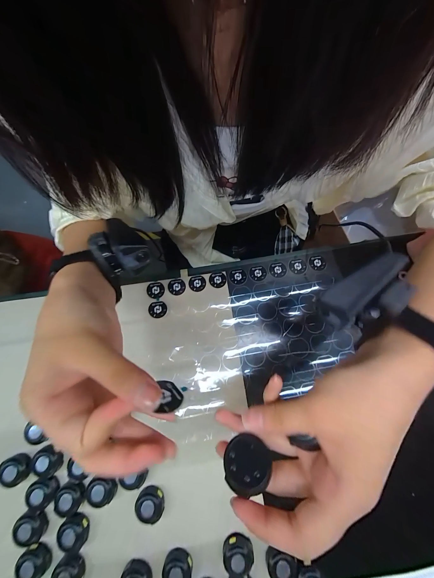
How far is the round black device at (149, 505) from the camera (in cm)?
22.1
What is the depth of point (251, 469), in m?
0.124
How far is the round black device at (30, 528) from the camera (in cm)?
21.8
